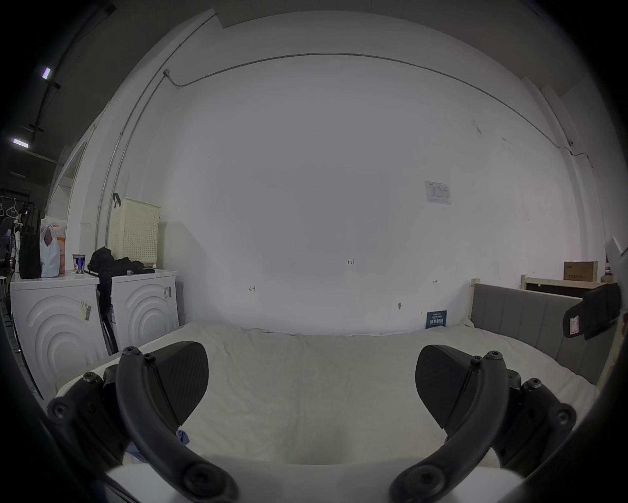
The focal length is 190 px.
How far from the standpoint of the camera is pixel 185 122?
130.9cm

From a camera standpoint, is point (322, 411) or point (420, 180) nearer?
point (322, 411)

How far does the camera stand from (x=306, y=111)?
1.204m

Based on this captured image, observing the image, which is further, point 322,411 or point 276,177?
point 276,177

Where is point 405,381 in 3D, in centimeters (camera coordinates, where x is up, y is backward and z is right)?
(-49.4, -54.8, 35.1)

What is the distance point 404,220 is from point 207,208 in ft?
4.665

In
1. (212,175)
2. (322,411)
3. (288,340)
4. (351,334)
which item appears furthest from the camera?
(212,175)

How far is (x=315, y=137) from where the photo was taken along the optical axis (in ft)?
3.918

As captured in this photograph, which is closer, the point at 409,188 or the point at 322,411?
the point at 322,411

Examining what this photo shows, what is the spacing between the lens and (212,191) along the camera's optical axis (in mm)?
1240

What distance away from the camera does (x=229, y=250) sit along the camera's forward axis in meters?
1.212

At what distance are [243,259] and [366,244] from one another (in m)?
0.814

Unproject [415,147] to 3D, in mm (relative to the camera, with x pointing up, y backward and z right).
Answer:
(807, -1156, 778)

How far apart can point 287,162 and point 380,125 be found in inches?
30.93

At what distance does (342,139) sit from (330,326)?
1.298 metres

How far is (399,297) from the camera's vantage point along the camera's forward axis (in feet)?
3.693

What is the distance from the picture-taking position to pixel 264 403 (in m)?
0.447

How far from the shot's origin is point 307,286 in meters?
1.164

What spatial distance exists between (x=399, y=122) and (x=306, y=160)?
849 millimetres

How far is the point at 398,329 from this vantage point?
1111 millimetres

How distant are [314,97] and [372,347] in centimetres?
185.3

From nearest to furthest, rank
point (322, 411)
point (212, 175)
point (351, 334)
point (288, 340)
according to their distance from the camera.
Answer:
1. point (322, 411)
2. point (288, 340)
3. point (351, 334)
4. point (212, 175)

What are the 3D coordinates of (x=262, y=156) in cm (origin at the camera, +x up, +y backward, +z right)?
(70.2, -121.5, -37.6)
